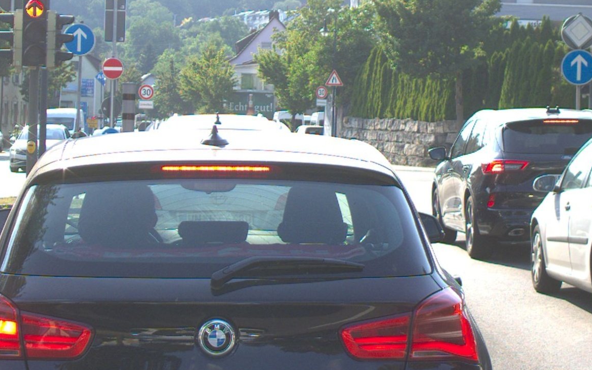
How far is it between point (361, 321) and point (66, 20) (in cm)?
2433

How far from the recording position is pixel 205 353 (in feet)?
16.1

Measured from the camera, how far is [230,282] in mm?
4991

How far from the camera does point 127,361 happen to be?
490cm

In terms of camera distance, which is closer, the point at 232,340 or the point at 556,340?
the point at 232,340

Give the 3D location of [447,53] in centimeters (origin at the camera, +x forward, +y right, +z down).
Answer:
(6191, 534, -459)

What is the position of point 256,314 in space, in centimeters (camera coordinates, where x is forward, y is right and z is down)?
(490, -11, 36)

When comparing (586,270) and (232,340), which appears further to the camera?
(586,270)

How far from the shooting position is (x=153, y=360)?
490 centimetres

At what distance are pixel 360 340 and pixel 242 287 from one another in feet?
1.18

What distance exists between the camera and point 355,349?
4.95 m

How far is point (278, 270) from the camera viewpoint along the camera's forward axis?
523 centimetres

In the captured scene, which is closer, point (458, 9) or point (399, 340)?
point (399, 340)

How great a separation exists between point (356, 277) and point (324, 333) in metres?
0.40

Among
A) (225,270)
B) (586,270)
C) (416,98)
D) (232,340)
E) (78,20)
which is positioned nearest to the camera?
(232,340)

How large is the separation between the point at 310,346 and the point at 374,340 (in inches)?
7.1

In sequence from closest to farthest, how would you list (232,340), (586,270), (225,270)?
1. (232,340)
2. (225,270)
3. (586,270)

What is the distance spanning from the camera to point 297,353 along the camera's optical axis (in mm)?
4907

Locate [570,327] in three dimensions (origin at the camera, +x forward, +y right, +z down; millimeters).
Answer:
(13038, 2016, 1039)

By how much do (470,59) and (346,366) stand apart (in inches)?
2256

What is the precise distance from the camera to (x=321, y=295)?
5.00 metres

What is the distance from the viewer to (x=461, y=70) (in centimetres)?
6167

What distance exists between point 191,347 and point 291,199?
1.83 ft
